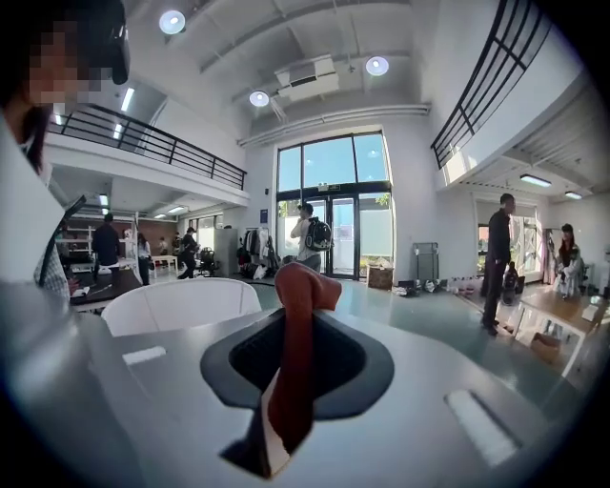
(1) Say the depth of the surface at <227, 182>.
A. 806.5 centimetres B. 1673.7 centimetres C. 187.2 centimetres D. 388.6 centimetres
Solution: D
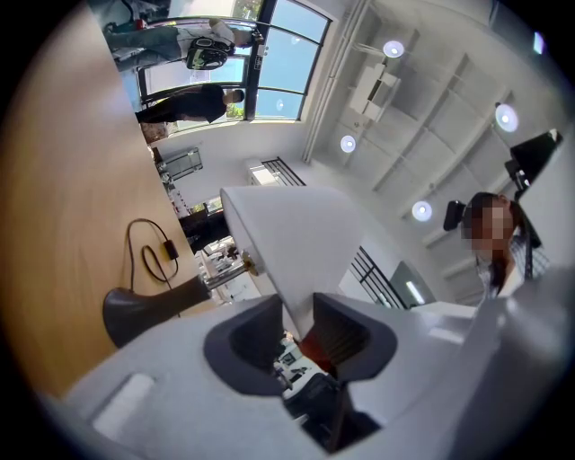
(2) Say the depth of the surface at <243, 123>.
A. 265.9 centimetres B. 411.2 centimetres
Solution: A
